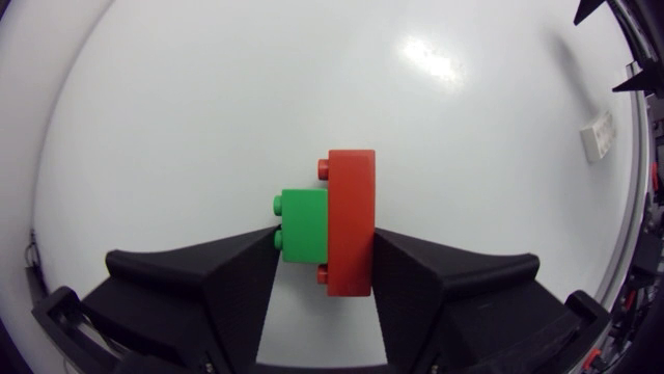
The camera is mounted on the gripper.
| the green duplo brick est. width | 0.018 m |
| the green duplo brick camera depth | 0.090 m |
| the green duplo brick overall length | 0.029 m |
